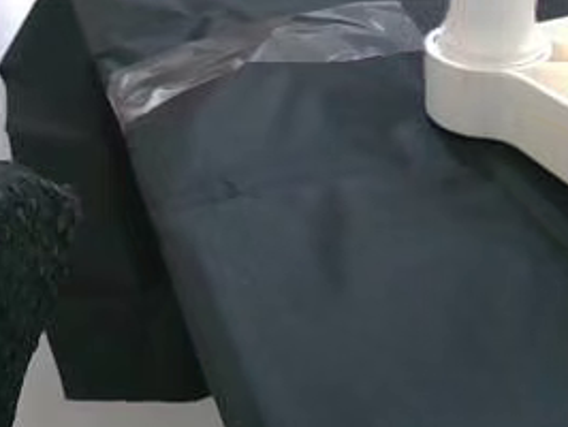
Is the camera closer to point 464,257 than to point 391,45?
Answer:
Yes.
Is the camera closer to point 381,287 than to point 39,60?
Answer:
Yes.
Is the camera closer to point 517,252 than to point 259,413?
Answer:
No.
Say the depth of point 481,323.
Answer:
290 mm.
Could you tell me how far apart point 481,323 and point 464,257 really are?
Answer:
35 mm.
